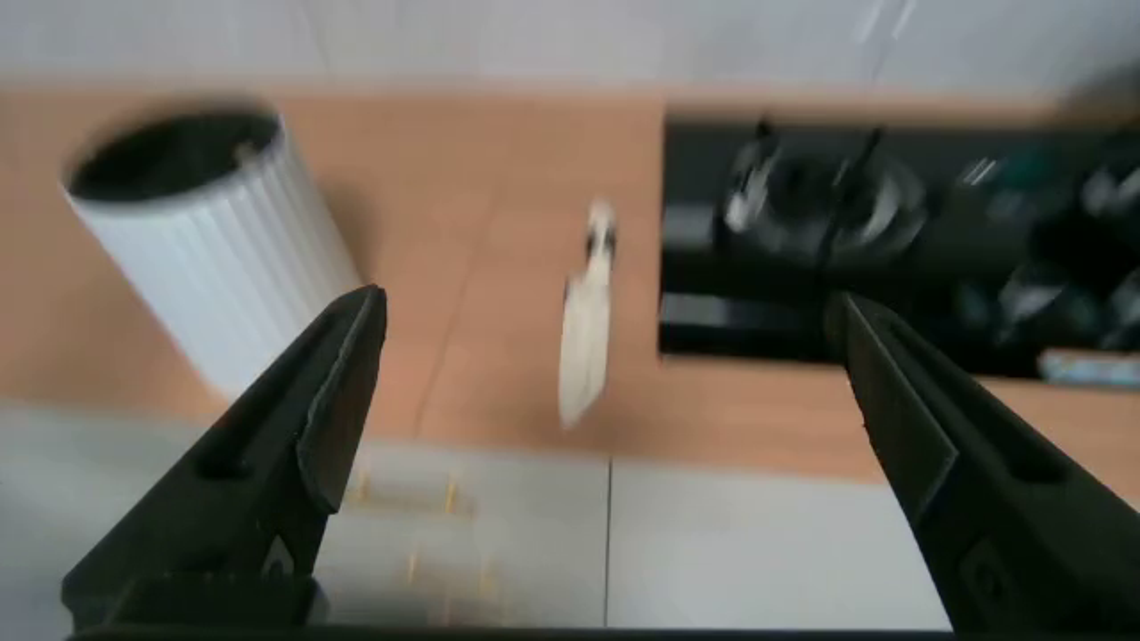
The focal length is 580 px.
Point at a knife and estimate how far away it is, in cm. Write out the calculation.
Pixel: (585, 330)
Opposite edges: (563, 312), (610, 316)
Span in the image = √((610 − 563)² + (316 − 312)²) = 47 px
True span ≈ 4.5 cm
Depth = focal length × true span / span in the image = 580 × 4.5 / 47 = 55.5 cm
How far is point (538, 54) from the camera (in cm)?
84.6
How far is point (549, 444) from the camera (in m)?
0.473
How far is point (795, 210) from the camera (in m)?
0.628
